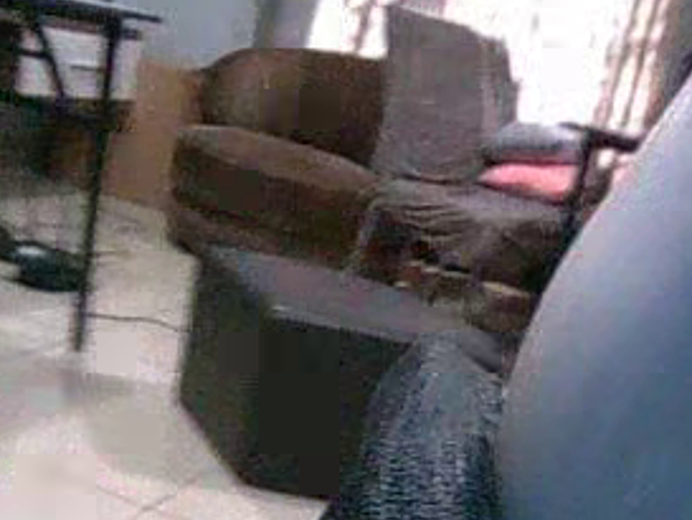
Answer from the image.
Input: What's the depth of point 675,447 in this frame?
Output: approx. 2.5 inches
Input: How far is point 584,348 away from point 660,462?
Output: approx. 0.4 inches
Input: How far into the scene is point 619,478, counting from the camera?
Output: approx. 2.6 inches
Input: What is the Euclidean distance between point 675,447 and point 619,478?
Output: approx. 0.2 inches
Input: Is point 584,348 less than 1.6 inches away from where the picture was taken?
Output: no
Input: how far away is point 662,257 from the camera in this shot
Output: approx. 2.6 inches
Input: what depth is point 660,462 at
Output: approx. 2.6 inches
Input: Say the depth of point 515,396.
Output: approx. 3.0 inches
